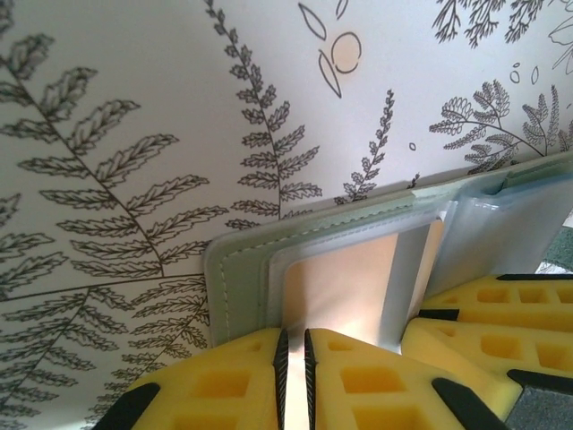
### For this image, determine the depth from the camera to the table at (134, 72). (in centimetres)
Approximately 5.1 cm.

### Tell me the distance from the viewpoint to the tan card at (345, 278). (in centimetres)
Approximately 9.2 cm.

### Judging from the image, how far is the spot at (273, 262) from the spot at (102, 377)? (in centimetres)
Approximately 4.4 cm.

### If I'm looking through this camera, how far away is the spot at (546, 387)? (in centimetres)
Approximately 8.1 cm.

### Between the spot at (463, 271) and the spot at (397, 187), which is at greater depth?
The spot at (463, 271).

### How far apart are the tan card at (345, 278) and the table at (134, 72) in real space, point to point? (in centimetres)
Approximately 6.7 cm.

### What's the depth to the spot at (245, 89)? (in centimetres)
Approximately 6.0 cm.

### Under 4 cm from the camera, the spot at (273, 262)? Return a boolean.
False

